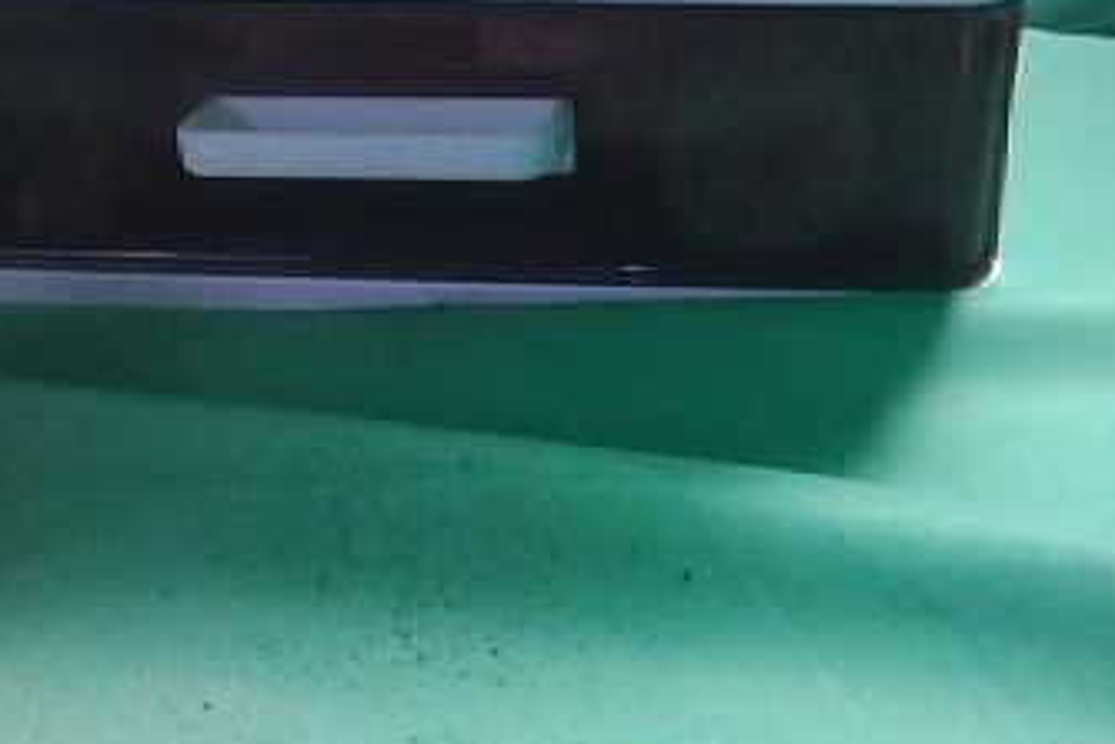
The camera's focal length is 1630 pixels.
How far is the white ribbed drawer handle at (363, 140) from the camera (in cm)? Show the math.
True size ≈ 9.3 cm
Endpoints: (181, 140), (572, 140)
Size in the image = 572 − 181 = 391 px
Depth = focal length × true size ÷ size in the image = 1630 × 9.3 ÷ 391 = 38.8 cm
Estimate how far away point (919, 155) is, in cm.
41.6
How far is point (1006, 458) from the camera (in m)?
0.376
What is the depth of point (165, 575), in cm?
34.2
